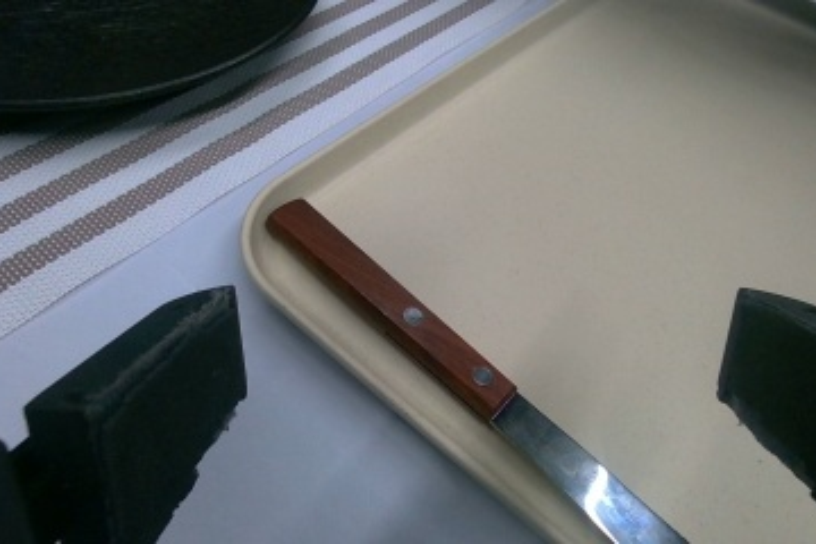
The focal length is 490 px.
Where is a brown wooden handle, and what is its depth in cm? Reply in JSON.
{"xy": [298, 225], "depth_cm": 16.5}
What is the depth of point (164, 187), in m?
0.183
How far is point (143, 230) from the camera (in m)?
0.171
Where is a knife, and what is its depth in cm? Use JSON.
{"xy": [626, 520], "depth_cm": 13.0}
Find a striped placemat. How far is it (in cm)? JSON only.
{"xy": [82, 184], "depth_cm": 17.9}
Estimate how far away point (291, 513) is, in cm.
12.7
